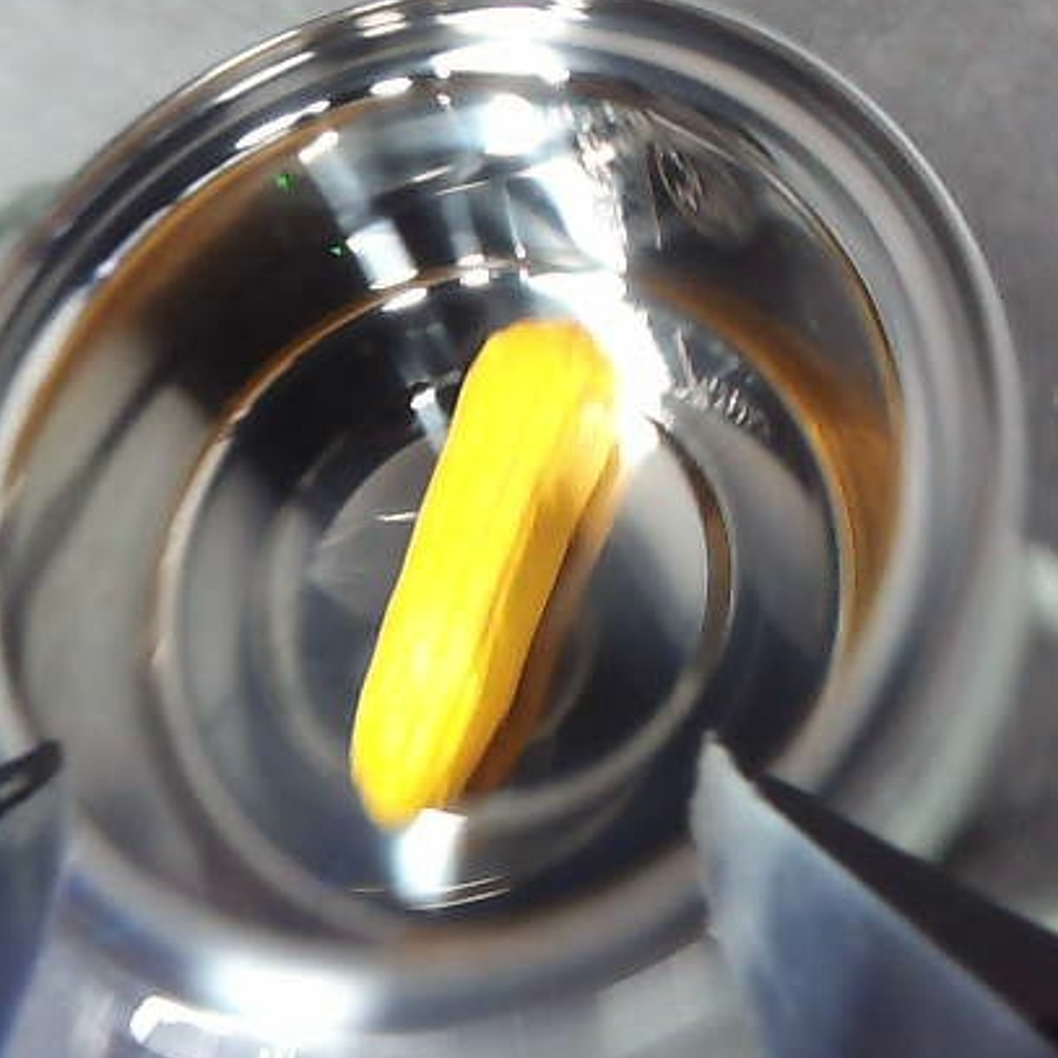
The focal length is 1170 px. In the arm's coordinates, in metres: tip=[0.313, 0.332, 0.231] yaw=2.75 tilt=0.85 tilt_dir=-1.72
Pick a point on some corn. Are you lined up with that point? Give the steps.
Corn: at (529, 456)
Going straight down, the gripper lands at: (508, 897)
Offset right in the picture ≈ 0.004 m
Offset up in the picture ≈ 0.111 m
Picture right, in the arm's axes = (cos(yaw), sin(yaw)) = (cos(2.75), sin(2.75)) = (-0.924, 0.382)
Picture up, in the arm's axes = (-sin(yaw), cos(yaw)) = (-0.382, -0.924)
Move = offset right * picture right + offset up * picture up = 0.004 * (-0.924, 0.382) + 0.111 * (-0.382, -0.924) = (-0.046, -0.101) m
New position = tip + move = (0.313, 0.332) + (-0.046, -0.101) = (0.267, 0.231) m
Distance to move = sqrt((-0.046)^2 + (-0.101)^2) = 0.111 m
Lined up (within 0.02 m)? 0.111 >= 0.02, so no
